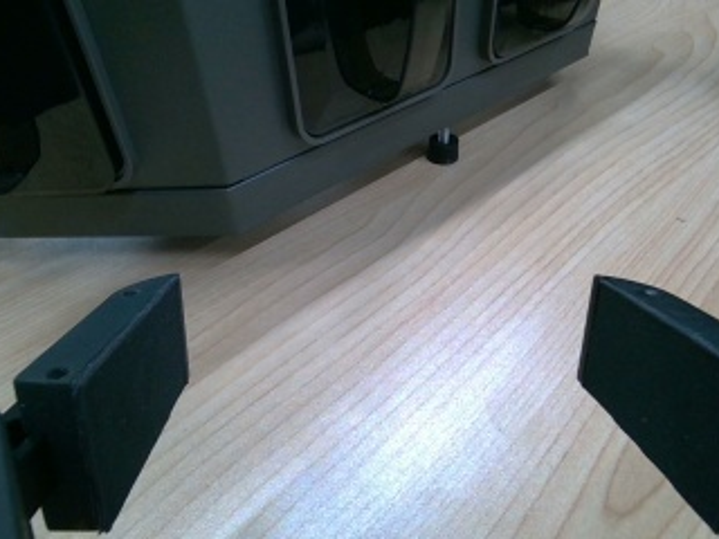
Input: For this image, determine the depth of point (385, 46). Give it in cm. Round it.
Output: About 16 centimetres from the camera.
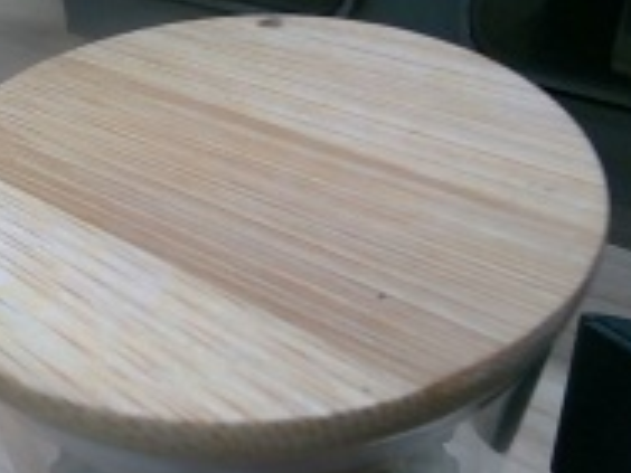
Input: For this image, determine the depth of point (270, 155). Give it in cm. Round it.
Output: About 12 centimetres from the camera.
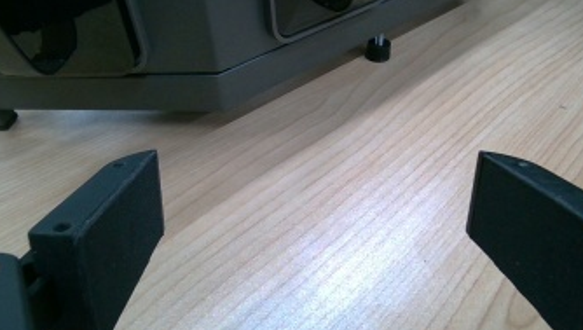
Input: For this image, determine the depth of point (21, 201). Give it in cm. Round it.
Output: About 16 centimetres from the camera.
